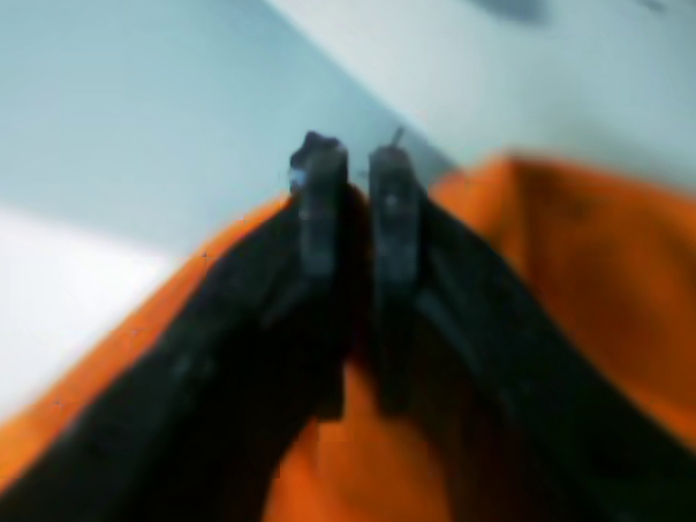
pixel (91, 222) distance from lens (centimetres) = 27.4
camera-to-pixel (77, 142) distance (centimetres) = 29.5
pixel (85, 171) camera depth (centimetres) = 28.7
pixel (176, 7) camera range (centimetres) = 34.1
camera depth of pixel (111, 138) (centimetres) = 29.7
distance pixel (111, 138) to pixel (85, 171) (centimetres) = 2.1
